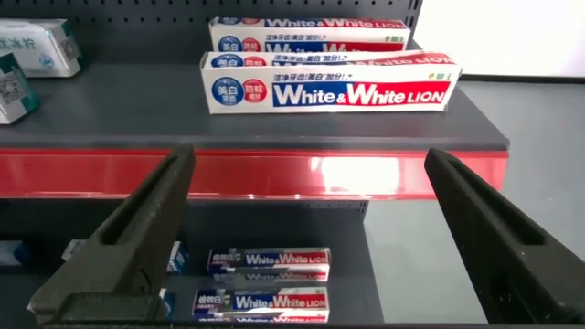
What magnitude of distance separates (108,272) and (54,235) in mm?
827

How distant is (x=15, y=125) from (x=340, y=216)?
0.581m

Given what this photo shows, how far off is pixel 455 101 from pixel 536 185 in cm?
142.6

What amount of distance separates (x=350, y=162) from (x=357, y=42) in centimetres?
15.9

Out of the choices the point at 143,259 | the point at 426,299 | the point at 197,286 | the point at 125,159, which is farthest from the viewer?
the point at 426,299

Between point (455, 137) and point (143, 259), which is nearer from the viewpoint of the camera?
point (143, 259)

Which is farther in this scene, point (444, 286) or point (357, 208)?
point (444, 286)

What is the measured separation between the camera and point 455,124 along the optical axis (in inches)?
9.83

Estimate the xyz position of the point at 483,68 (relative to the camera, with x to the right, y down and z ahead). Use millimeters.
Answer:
(1300, -660, 2022)

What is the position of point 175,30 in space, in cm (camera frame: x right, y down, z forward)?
(-17.2, -19.9, 43.8)

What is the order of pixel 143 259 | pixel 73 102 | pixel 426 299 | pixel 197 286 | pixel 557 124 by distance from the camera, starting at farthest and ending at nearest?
pixel 557 124
pixel 426 299
pixel 197 286
pixel 73 102
pixel 143 259

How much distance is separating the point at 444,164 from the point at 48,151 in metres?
0.279

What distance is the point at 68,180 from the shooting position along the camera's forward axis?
238 millimetres

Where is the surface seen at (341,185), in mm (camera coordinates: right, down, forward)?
(39, 15, 236)

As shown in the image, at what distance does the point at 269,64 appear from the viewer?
253 millimetres

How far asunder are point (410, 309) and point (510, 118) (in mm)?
1313

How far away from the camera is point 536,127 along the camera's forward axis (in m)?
1.632

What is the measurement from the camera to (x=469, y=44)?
1.910m

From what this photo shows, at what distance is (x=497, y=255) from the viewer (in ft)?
0.265

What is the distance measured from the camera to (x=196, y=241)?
64.6cm

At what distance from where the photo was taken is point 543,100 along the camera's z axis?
5.913 ft

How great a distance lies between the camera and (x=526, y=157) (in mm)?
1468

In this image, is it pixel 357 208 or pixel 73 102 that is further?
pixel 357 208
